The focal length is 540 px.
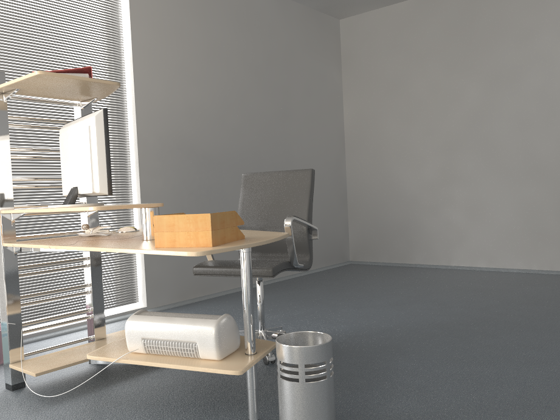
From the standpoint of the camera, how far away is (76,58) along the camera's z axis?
12.9 ft

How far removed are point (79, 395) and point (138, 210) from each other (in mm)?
1987

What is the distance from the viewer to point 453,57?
5778mm

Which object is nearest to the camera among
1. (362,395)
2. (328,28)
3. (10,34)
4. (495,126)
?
(362,395)

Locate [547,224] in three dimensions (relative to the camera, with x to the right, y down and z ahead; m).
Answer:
(2.60, 0.14, 5.29)

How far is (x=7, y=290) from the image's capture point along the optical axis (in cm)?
261

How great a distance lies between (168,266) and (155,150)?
3.16 ft

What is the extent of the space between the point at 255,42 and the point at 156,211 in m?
3.51

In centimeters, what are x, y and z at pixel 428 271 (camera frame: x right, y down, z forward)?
(159, 66, 578)

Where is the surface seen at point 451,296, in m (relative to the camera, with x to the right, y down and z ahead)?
(1.40, 0.71, 4.42)

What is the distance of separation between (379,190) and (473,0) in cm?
224

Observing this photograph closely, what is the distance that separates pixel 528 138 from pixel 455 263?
1485 mm

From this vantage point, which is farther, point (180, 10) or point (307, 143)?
point (307, 143)

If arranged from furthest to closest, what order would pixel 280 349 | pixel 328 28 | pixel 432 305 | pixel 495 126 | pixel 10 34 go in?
pixel 328 28
pixel 495 126
pixel 432 305
pixel 10 34
pixel 280 349

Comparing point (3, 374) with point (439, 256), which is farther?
point (439, 256)

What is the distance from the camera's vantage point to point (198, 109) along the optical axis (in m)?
4.77

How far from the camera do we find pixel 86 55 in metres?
4.00

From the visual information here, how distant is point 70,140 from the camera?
98.4 inches

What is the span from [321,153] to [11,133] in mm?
3542

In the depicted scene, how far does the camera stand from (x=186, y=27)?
4.69m

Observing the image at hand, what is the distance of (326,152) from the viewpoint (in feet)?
20.8

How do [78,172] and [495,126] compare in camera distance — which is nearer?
[78,172]

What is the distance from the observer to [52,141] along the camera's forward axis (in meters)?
3.77
